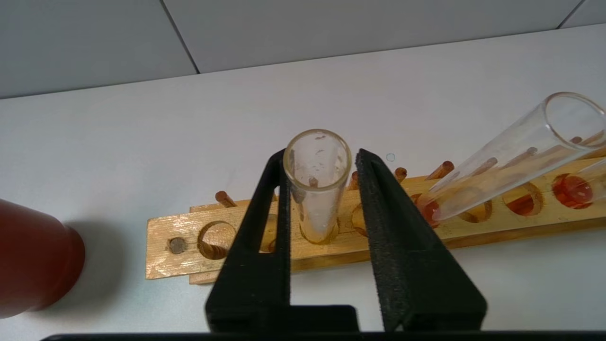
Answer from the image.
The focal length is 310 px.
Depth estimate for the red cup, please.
21.6 cm
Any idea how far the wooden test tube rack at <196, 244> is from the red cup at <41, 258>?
13.2 cm
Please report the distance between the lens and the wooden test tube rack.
17.7 cm
